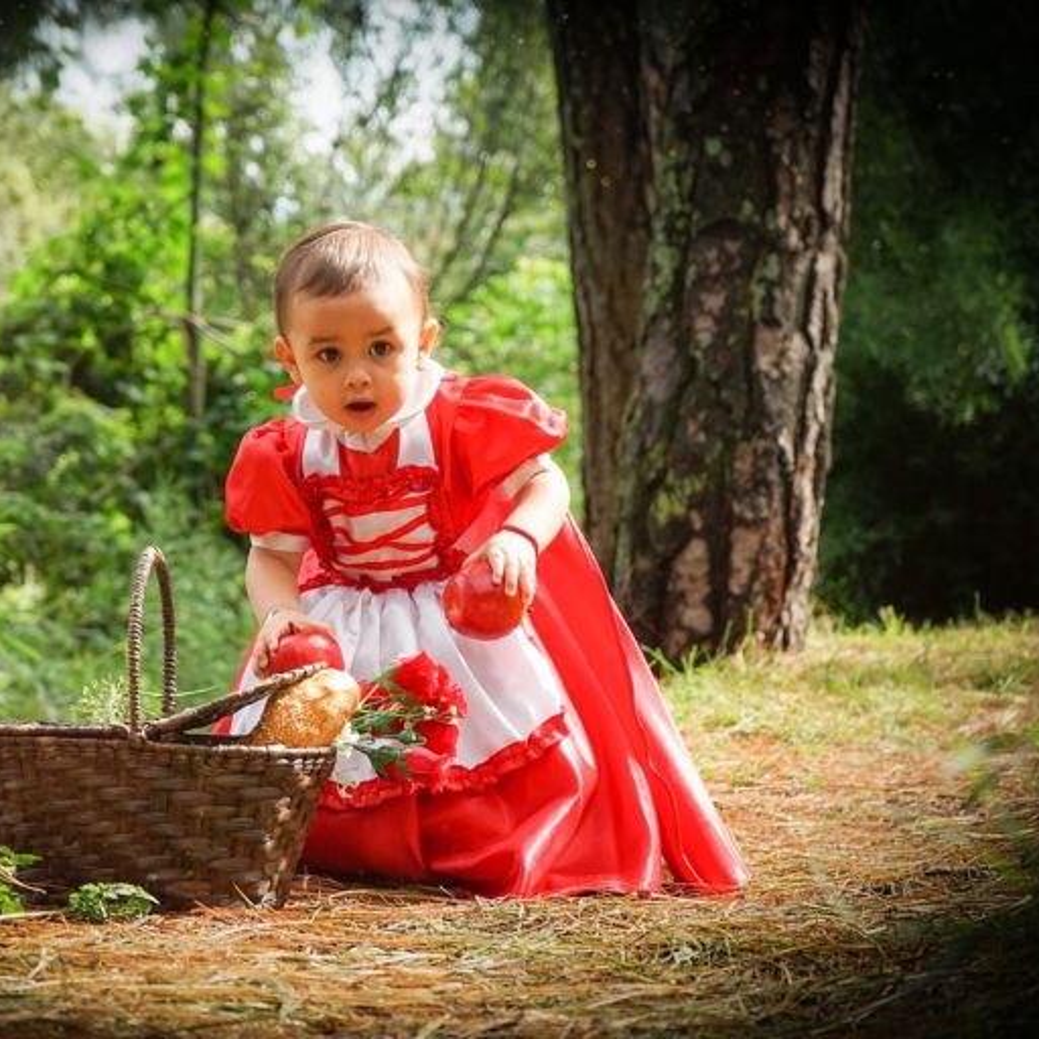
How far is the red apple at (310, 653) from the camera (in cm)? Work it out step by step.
Opposite edges: (268, 657), (342, 652)
Real span ≈ 13.0 cm
Span in pixels = sqrt((342 - 268)^2 + (657 - 652)^2) = 74 px
Focal length ≈ 1260 px
Depth = focal length * real span / span in pixels = 1260 * 13.0 / 74 = 221.4 cm
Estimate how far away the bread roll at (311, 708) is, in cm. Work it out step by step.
Opposite edges: (247, 736), (359, 687)
Real span ≈ 19.8 cm
Span in pixels = sqrt((359 - 247)^2 + (736 - 687)^2) = 122 px
Depth = focal length * real span / span in pixels = 1260 * 19.8 / 122 = 204.5 cm
